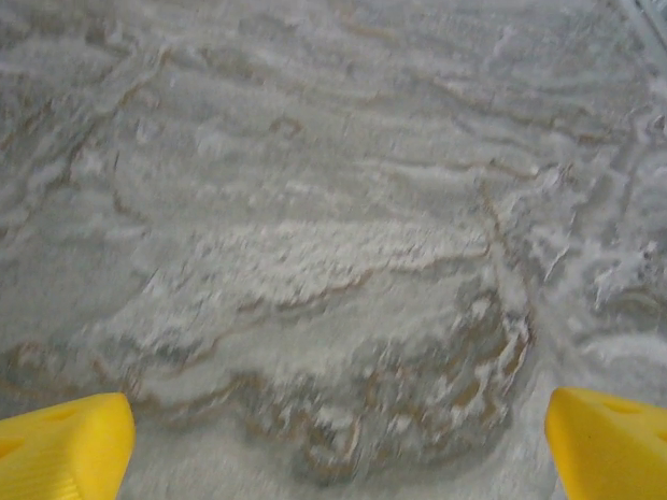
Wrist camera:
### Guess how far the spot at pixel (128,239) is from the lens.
163 millimetres.

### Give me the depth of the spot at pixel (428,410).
Roughly 145 millimetres.

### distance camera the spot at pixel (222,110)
Somewhere near 202 millimetres.

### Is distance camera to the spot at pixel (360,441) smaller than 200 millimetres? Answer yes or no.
yes

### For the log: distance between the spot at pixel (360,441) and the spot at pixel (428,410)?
~26 millimetres

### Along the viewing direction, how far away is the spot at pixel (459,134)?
213 millimetres or so.

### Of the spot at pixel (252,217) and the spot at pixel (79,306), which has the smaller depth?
That would be the spot at pixel (79,306).

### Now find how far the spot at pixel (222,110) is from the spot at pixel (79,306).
Close to 109 millimetres.

